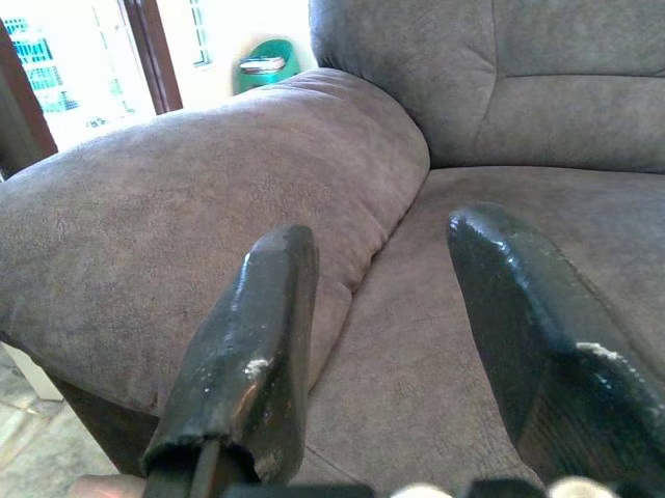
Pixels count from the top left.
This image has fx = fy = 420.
[INFO] line length the surface at (48, 437) to the surface at (417, 336): 798mm
[INFO] true distance the surface at (403, 83) to the padded armrest near (209, 238): 452mm
[INFO] greater camera distance (the surface at (187, 176), the surface at (403, 83)): the surface at (403, 83)
[INFO] farthest of the padded armrest near (209, 238) and the surface at (342, 270): the surface at (342, 270)
[INFO] the surface at (187, 176) / the surface at (185, 371) distance: 248mm
